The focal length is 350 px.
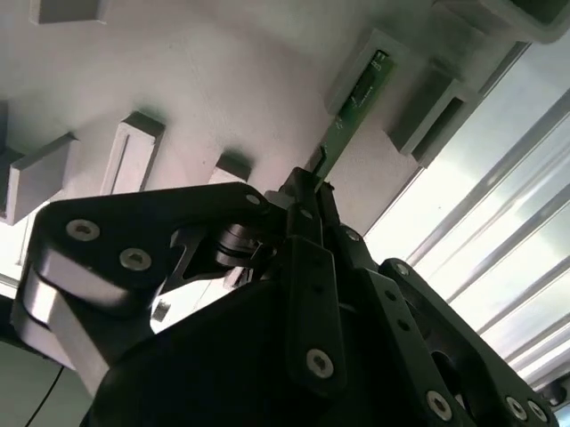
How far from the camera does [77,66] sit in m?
0.16

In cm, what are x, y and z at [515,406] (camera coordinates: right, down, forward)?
(5.4, 4.5, 8.1)

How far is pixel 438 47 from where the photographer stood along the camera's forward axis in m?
0.15

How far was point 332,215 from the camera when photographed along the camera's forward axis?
0.14 m

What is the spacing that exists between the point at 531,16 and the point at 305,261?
10.7 cm

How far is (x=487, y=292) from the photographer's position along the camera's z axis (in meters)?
0.23

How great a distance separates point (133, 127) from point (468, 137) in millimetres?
160

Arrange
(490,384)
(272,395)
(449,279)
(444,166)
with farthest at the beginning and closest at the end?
(449,279)
(444,166)
(490,384)
(272,395)

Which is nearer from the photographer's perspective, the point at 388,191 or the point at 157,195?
the point at 157,195

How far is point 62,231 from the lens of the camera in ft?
0.23

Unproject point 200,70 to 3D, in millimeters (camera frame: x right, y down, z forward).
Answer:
(-37, -62, 156)

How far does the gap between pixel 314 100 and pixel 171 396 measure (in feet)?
0.45

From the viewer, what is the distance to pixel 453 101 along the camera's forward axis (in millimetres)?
141

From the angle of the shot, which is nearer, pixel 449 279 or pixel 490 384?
pixel 490 384

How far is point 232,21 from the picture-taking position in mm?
146

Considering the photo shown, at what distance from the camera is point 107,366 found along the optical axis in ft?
0.20

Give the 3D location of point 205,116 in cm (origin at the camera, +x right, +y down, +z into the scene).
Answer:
(-3.7, -4.5, 16.7)

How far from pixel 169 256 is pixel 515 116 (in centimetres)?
17.1

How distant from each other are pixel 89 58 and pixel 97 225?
0.378 ft

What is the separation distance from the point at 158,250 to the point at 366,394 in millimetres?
54

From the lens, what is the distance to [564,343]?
0.25 metres

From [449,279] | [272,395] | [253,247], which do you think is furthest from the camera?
[449,279]
